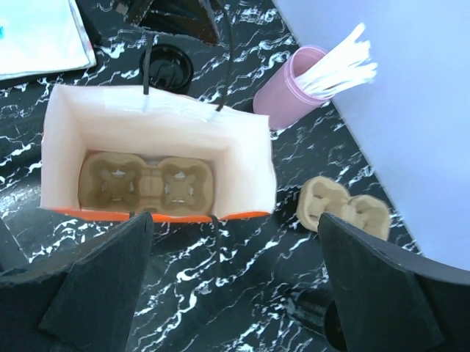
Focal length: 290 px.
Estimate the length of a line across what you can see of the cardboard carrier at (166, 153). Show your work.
Actual span ≈ 21.6 cm
Edge pixels: (41, 151), (270, 156)
Apparent span = √((270 − 41)² + (156 − 151)²) = 229 px
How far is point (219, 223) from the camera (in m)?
0.555
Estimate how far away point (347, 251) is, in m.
0.108
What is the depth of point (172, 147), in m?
0.452
